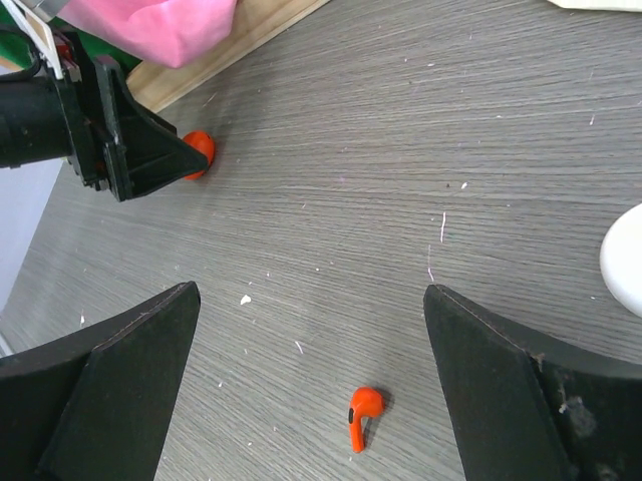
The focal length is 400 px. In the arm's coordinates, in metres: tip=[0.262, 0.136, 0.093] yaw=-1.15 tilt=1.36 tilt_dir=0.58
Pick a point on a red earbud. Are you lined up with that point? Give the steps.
Red earbud: at (366, 403)
Where the gripper would land, going straight down: (403, 330)
Offset right in the image ≈ -0.019 m
Offset up in the image ≈ -0.035 m
Image right, in the arm's axes = (cos(yaw), sin(yaw)) = (cos(-1.15), sin(-1.15)) = (0.408, -0.913)
Image up, in the arm's axes = (-sin(yaw), cos(yaw)) = (0.913, 0.408)
Move = offset right × image right + offset up × image up = -0.019 × (0.408, -0.913) + (-0.035) × (0.913, 0.408) = (-0.040, 0.003) m
Target = tip + move = (0.262, 0.136) + (-0.040, 0.003) = (0.222, 0.139) m
Length of the move = √((-0.040)² + 0.003²) = 0.040 m
Lined up (within 0.02 m)? 0.040 ≥ 0.02, so no
